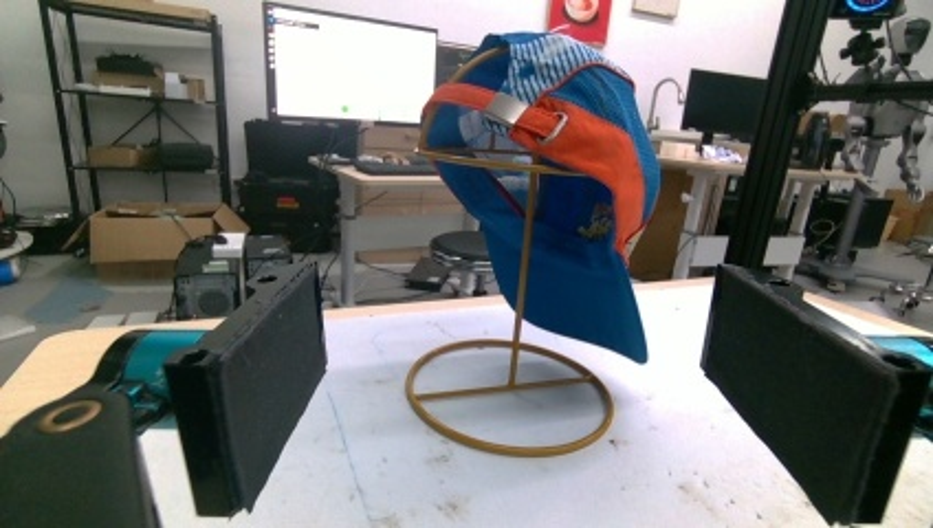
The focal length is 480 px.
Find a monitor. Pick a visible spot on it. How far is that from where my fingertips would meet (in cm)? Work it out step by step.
Where the fingertips would meet: pixel (510, 290), depth ≈ 11.2 cm
Monitor: pixel (350, 64), depth ≈ 165.0 cm
Forward = object depth - fingertip depth = 165.0 - 11.2 = 153.8 cm
Right of the fingertips ≈ -40.5 cm
Down from the fingertips ≈ -69.2 cm
Total distance = √(forward² + right² + down²) = √(153.8² + (-40.5)² + (-69.2)²) = 173.4 cm
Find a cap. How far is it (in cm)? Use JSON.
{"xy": [535, 102], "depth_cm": 25.7}
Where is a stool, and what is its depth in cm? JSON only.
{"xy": [458, 247], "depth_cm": 135.0}
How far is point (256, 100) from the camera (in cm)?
277.3
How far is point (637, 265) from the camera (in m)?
2.715
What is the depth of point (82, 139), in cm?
259.0
